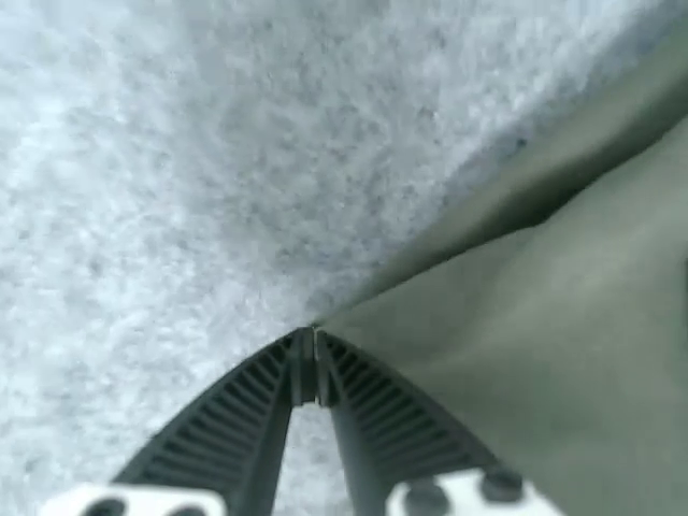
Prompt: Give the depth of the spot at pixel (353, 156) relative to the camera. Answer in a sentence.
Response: The spot at pixel (353, 156) has a depth from the camera of 13.8 cm.

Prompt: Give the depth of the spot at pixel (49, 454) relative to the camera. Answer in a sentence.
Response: The spot at pixel (49, 454) has a depth from the camera of 16.7 cm.

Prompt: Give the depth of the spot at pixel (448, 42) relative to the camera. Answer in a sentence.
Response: The spot at pixel (448, 42) has a depth from the camera of 13.0 cm.

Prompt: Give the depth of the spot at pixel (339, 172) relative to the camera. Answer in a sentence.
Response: The spot at pixel (339, 172) has a depth from the camera of 14.0 cm.

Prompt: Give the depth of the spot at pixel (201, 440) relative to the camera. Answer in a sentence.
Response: The spot at pixel (201, 440) has a depth from the camera of 8.9 cm.

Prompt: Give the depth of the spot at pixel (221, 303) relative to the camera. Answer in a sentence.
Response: The spot at pixel (221, 303) has a depth from the camera of 15.1 cm.

